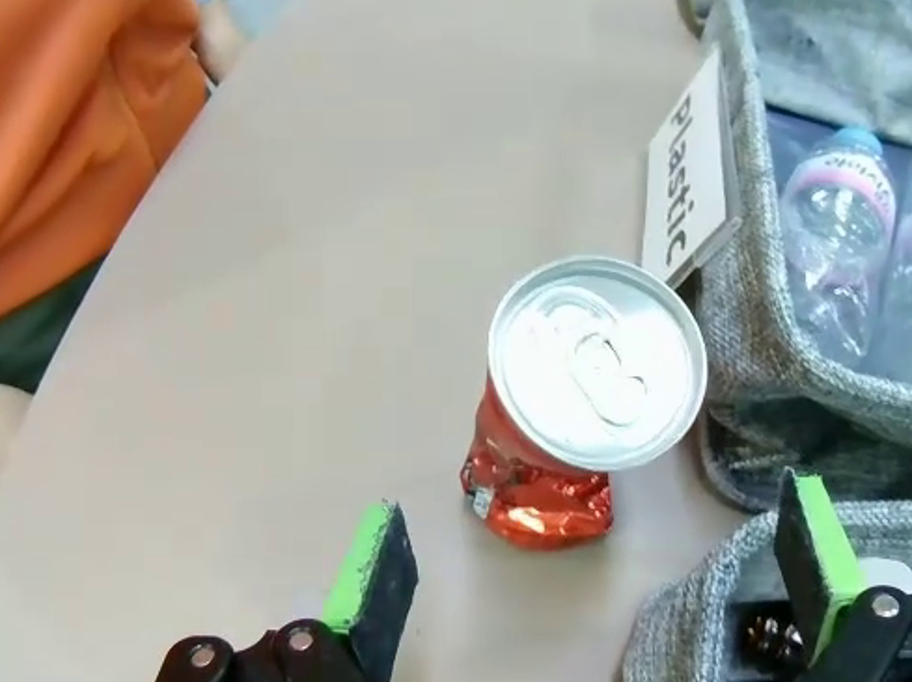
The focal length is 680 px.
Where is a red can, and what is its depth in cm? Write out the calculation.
Location: (597, 368)
Edge pixels: (486, 386), (689, 427)
Size in pixels = √((689 − 486)² + (427 − 386)²) = 207 px
Real size ≈ 4.7 cm
Depth = focal length × real size / size in pixels = 680 × 4.7 / 207 = 15.4 cm
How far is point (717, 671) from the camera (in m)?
0.15
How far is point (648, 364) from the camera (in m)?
0.15
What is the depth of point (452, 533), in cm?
25.1
